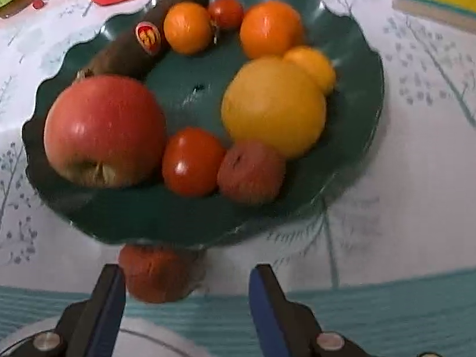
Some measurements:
Q1. If the image were flipped only top to bottom, which side of the red apple would the wrinkled red fruit at (251, 172) be on, right or left?
A1. Right.

Q2. If the arm reached for the image centre instead of the red apple, which way would it need to shift to reach the red apple, left or right?
A2. Left.

Q3. If I'm setting the red apple down, will it need more room than the wrinkled red fruit at (251, 172)?
A3. Yes.

Q4. If one were laid flat on top of the other, which could completely hide the other from above, the red apple or the wrinkled red fruit at (251, 172)?
A4. The red apple.

